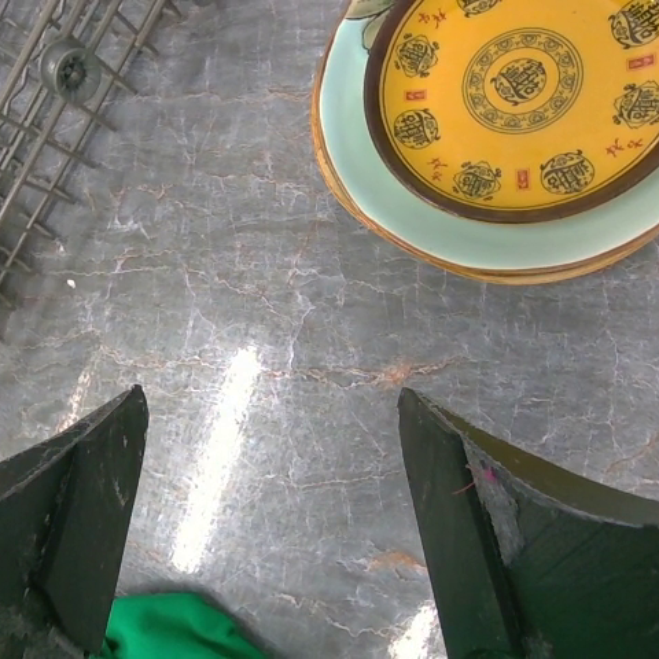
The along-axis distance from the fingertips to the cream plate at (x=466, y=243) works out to 12 centimetres.
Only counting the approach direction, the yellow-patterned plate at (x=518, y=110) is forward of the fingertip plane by 17 centimetres.
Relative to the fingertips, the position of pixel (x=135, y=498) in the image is lower.
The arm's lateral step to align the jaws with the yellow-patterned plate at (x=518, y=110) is 12 centimetres to the right.
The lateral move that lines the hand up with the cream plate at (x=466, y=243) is 9 centimetres to the right.
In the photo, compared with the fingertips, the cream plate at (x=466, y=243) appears higher.
